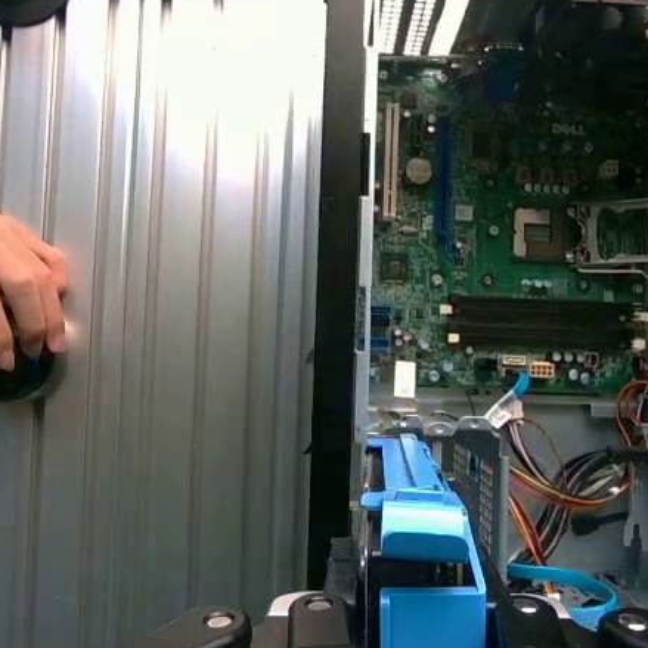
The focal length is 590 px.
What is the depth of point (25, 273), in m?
0.385
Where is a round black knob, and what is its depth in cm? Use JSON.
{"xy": [14, 2], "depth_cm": 43.7}
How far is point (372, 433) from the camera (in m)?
0.295
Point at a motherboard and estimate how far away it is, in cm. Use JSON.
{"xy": [520, 226], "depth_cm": 44.1}
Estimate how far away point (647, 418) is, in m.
0.433
